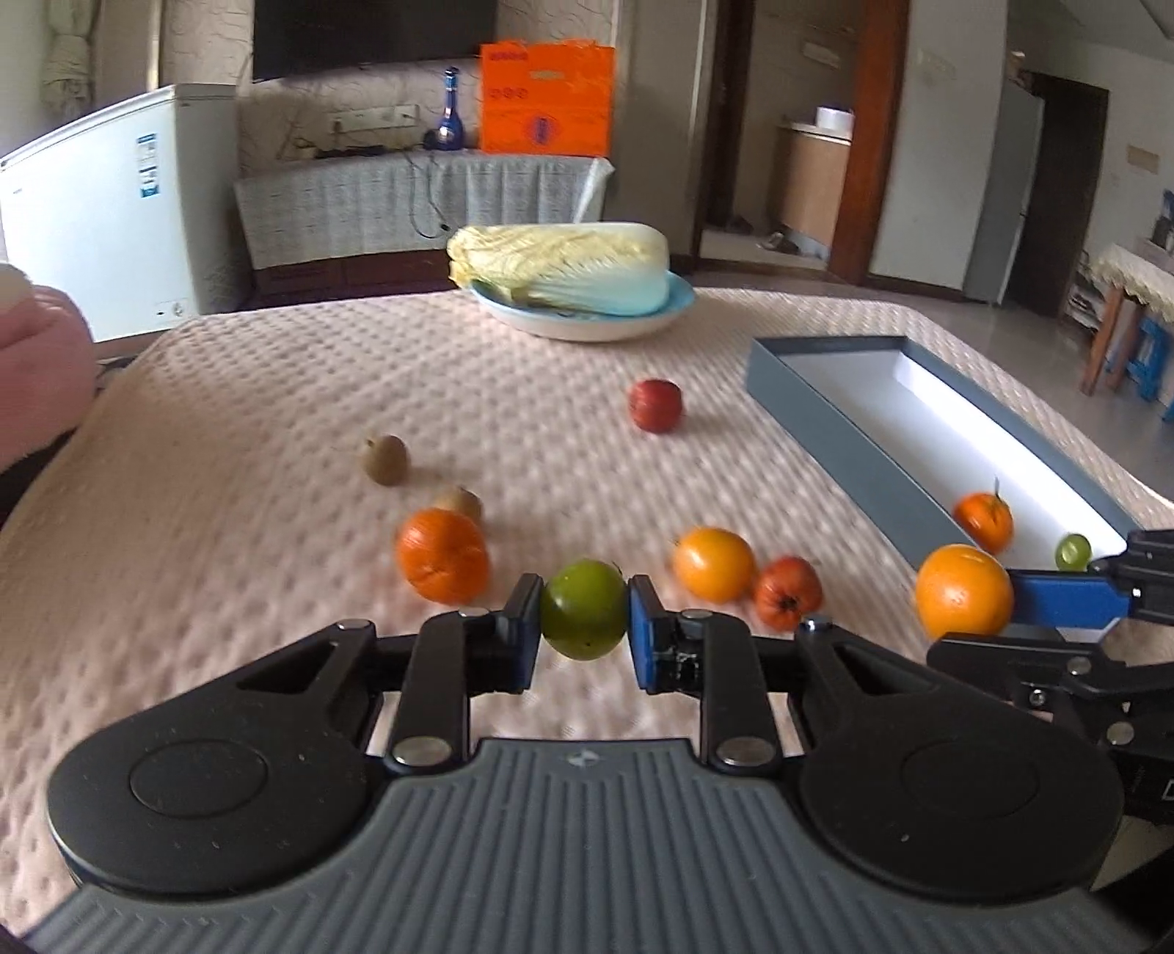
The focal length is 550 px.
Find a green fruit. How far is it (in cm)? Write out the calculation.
Location: (585, 601)
Edges: (584, 559), (584, 660)
Size in pixels = 660 - 559 = 101 px
Real size ≈ 2.7 cm
Depth = focal length × real size / size in pixels = 550 × 2.7 / 101 = 14.7 cm
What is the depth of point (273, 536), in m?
0.24
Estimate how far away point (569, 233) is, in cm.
44.5
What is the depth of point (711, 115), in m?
1.90
